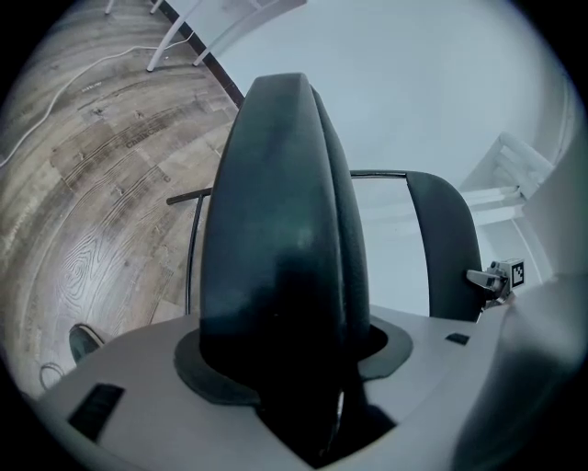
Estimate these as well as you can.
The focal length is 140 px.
What is the true 3D distance from the surface at (383,327) to the surface at (251,203) (inches)? No need to be exact. Don't use digits.
Five inches.

In three-dimensional space, how far apart are the surface at (404,304) and the surface at (380,241) (inches)? No need to be exact. Don't use digits.
Seventeen inches.

The surface at (383,327) and the surface at (180,283): which one is nearer to the camera?
The surface at (383,327).

From the camera, how far is the surface at (380,241) (inches)? No need to be exact. Don't use digits.
Thirty-two inches.

Estimate the true distance between the surface at (367,181) and the surface at (395,240). (in inches) No need to be exact. Don't use digits.
Twenty-two inches.

How far back from the lens is the surface at (367,181) (inches)? No need to be exact. Don't use digits.
Forty-one inches.

